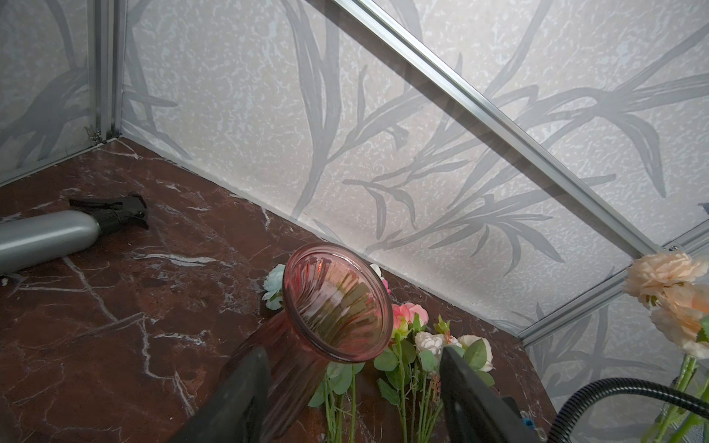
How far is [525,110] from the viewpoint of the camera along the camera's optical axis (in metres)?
0.466

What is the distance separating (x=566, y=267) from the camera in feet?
2.194

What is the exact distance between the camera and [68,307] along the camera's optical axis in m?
0.271

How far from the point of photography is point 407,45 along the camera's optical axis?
0.396 metres

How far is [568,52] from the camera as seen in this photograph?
41.5 cm

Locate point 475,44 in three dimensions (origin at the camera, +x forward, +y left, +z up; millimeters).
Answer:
(414, -204, 274)

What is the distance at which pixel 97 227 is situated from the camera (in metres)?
0.310

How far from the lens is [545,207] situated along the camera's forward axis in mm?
575

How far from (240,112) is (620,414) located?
1046 millimetres

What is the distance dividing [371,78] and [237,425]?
0.479 meters

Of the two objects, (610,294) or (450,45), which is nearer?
(450,45)

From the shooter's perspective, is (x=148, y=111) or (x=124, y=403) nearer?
(x=124, y=403)

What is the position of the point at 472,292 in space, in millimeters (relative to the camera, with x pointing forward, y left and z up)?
(729, -351, -197)

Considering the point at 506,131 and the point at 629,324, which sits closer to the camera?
the point at 506,131

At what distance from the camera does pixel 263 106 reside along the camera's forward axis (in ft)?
1.560

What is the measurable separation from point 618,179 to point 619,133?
0.104m

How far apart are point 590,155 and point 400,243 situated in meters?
0.427
